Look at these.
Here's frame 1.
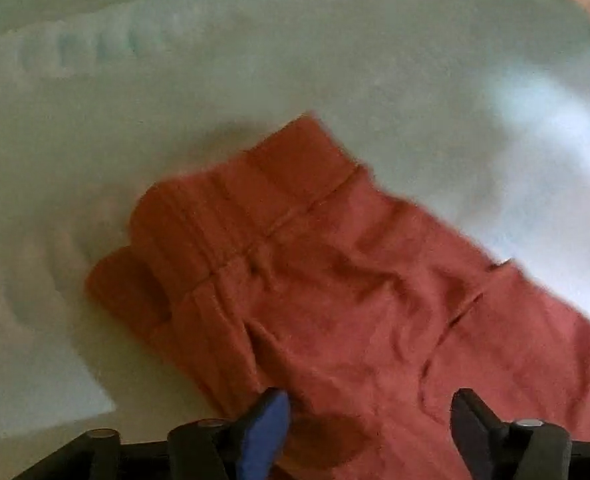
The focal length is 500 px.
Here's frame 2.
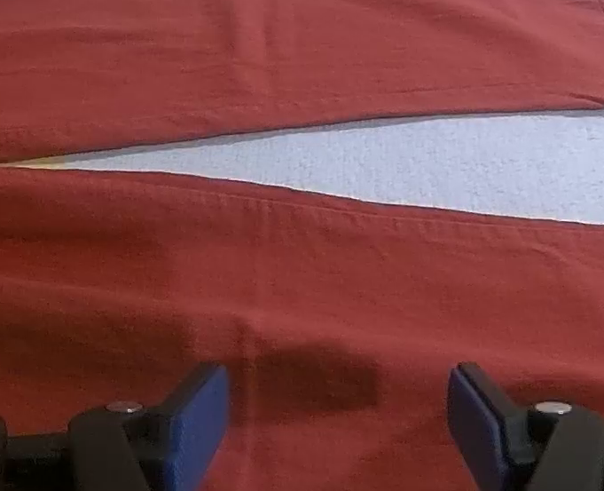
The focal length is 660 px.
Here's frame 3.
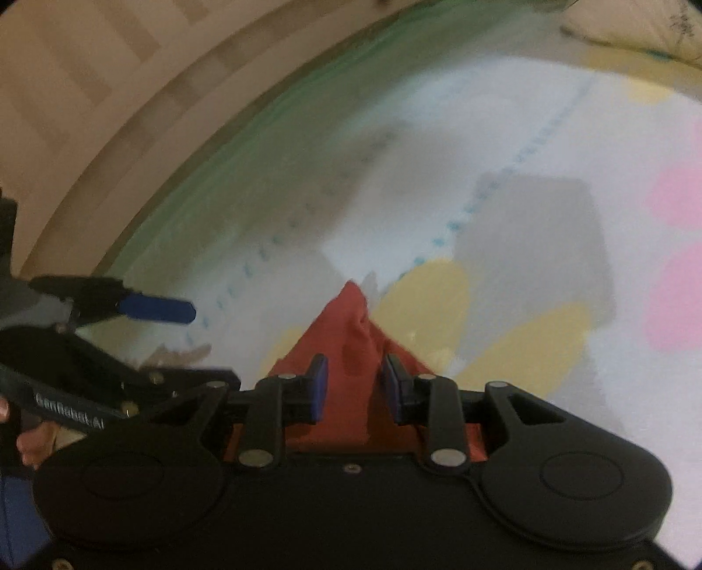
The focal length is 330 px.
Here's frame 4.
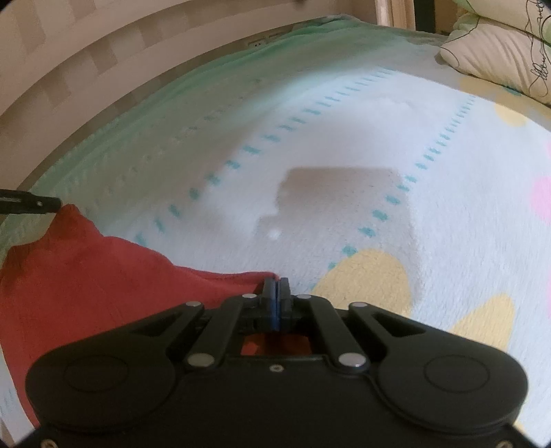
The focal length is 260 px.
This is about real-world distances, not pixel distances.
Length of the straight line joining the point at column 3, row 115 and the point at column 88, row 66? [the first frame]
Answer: It comes to 71 millimeters.
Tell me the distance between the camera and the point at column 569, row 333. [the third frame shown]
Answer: 150 millimeters or so.
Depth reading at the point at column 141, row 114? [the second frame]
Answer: Its depth is about 334 millimeters.
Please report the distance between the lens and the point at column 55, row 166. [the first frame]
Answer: It's 272 millimeters away.
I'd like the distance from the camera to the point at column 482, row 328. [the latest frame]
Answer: Maybe 117 millimeters.
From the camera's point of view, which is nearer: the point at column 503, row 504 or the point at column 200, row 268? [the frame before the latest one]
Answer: The point at column 503, row 504 is nearer.
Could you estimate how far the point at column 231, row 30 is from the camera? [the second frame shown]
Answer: Around 385 millimeters.
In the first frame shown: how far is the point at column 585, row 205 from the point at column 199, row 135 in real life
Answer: Somewhere around 397 millimeters.
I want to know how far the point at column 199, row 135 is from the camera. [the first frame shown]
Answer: Somewhere near 325 millimeters.
